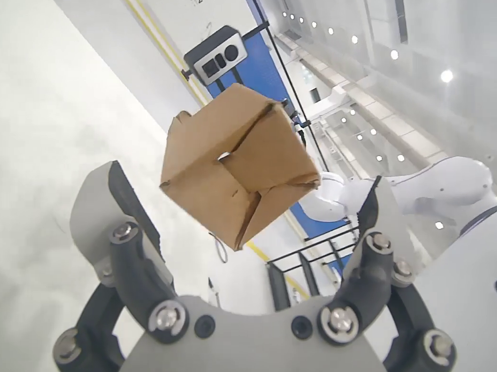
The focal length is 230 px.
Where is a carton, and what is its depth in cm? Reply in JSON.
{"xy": [237, 166], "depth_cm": 15.3}
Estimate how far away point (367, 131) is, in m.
5.99
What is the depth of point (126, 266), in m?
0.07
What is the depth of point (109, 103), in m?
0.41
